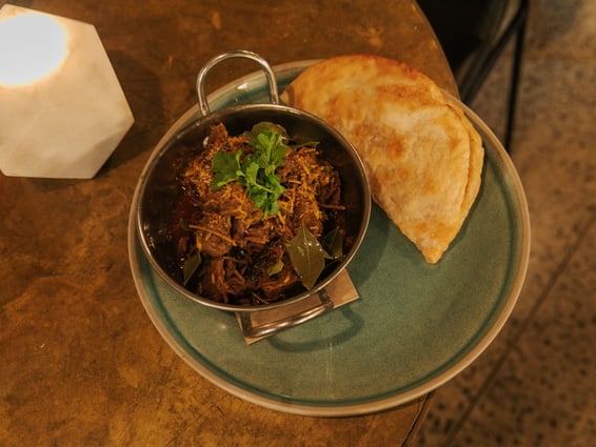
If you stretched a string from the metal balti bowl at (236,124) straight to the folded half flatbread at (400,141), how long would it be? Give it in cm. Format: JSON
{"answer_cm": 11.1}
If you stretched a string from the spot at (352,312) straight to the spot at (162,359), how long would it be? Give it in cm. Format: JSON
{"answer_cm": 12.9}
If you stretched a string from the teal ceramic plate at (384,317) straight to the bowl handle at (285,320), how long would it be? Give it in cm. Format: JSON
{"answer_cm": 7.0}
